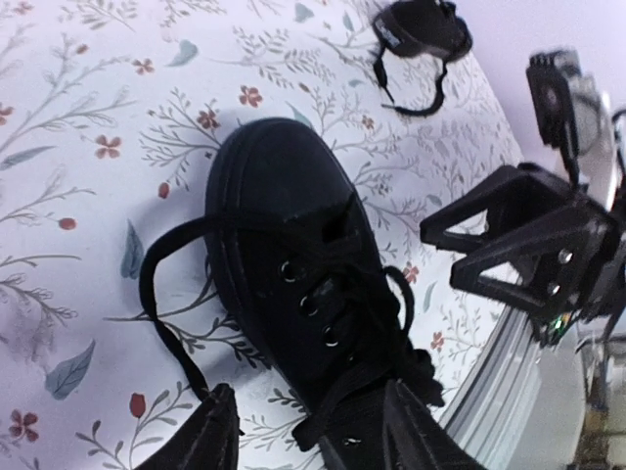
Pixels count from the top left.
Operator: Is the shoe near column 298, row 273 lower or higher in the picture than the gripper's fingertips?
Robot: Higher
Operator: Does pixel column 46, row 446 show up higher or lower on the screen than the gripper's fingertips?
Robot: Lower
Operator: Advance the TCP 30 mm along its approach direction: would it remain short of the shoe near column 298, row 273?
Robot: Yes
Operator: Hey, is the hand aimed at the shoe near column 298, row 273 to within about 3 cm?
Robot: Yes
